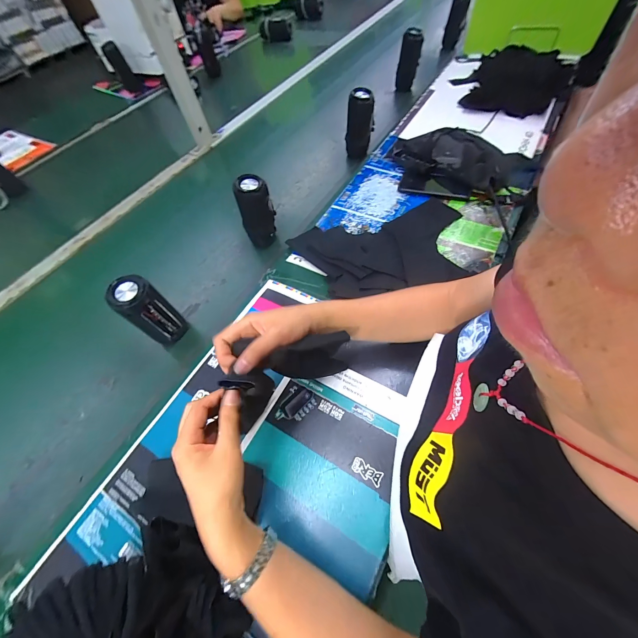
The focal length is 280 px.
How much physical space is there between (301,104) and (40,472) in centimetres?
115.2

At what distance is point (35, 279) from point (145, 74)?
96.8 cm

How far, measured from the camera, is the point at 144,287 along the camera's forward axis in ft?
1.395

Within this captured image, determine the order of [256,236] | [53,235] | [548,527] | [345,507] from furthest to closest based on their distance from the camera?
[53,235] > [256,236] > [345,507] > [548,527]

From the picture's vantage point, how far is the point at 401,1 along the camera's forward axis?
1.259 m

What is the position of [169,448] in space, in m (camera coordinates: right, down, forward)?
(-0.223, 0.193, 0.421)

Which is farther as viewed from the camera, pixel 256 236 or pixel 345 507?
pixel 256 236

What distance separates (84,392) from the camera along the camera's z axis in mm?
490

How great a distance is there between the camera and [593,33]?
2.568ft

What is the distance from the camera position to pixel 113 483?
40.2 centimetres

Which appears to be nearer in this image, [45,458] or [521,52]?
[45,458]

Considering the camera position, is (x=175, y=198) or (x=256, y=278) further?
(x=175, y=198)

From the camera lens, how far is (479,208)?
60.5cm

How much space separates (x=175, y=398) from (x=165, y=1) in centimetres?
129.6

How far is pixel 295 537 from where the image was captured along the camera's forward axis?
0.354m

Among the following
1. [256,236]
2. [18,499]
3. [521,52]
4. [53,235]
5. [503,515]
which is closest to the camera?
[503,515]

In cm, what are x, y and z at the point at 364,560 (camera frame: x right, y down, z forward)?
(5.3, 28.7, 33.5)

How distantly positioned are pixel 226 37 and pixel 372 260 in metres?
1.506

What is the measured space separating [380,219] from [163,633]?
2.271 ft

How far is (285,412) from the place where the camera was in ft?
1.428

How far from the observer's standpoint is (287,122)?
914 mm

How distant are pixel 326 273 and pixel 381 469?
349 mm

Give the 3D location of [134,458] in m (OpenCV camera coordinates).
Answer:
(-0.274, 0.207, 0.418)
